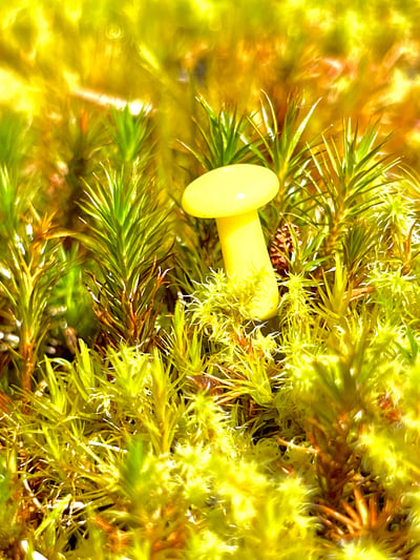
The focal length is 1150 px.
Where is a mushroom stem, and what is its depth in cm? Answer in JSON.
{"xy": [249, 260], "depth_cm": 23.4}
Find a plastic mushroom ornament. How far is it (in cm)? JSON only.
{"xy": [239, 225], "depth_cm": 23.2}
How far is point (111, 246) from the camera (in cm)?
23.0
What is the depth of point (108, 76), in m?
0.26
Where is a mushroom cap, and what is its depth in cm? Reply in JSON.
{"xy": [230, 191], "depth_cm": 22.3}
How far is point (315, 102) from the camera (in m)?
0.27
